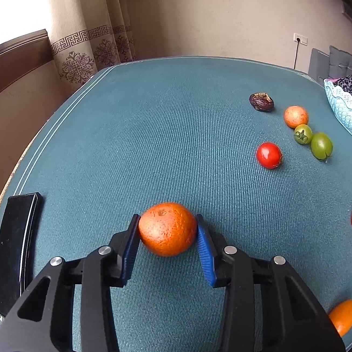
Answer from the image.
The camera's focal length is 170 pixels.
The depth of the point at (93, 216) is 13.4 cm.
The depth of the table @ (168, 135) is 19.1 cm.
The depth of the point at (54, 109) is 45.1 cm.
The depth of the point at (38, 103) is 36.7 cm.
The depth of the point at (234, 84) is 28.2 cm.
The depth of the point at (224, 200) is 14.0 cm.
